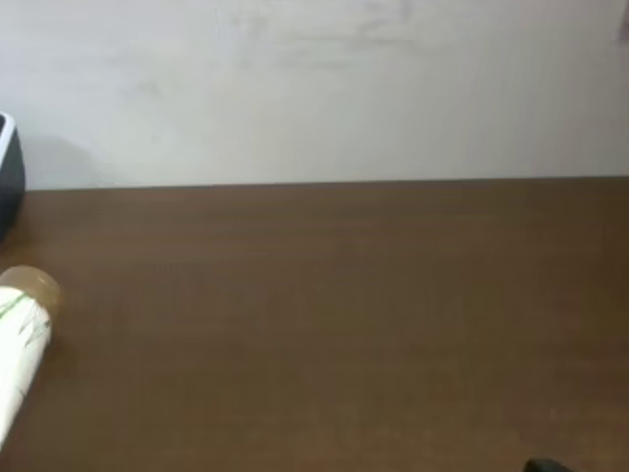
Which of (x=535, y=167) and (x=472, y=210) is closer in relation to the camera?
(x=472, y=210)

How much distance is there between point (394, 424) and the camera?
0.342 meters

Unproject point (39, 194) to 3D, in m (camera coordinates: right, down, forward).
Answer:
(-0.279, -0.043, 0.599)

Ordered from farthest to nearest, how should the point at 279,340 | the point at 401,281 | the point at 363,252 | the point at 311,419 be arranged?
1. the point at 363,252
2. the point at 401,281
3. the point at 279,340
4. the point at 311,419

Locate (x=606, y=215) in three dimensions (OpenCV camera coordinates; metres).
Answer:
(0.251, -0.017, 0.594)

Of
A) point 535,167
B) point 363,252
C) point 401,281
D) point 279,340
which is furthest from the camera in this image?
point 535,167

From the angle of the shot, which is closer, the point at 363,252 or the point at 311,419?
the point at 311,419

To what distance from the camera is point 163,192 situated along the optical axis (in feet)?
2.006

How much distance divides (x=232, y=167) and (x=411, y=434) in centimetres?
36.2

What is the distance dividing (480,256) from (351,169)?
17.7cm

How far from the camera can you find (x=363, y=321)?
428 mm

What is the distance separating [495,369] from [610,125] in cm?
36.2

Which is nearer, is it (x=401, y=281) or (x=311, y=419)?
(x=311, y=419)

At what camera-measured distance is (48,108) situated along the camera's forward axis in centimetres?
57.3

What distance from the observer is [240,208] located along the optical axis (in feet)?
1.915

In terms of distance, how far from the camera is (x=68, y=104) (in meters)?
0.574

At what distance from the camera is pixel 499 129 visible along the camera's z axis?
63.9 cm

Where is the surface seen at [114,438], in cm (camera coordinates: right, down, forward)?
(-10.7, 10.9, 31.8)

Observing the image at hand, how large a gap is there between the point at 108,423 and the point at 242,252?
20.9 centimetres

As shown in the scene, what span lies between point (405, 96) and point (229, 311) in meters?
0.294

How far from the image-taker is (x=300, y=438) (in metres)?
0.329

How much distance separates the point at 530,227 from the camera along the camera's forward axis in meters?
0.565

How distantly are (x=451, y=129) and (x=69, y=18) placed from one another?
37.3 centimetres
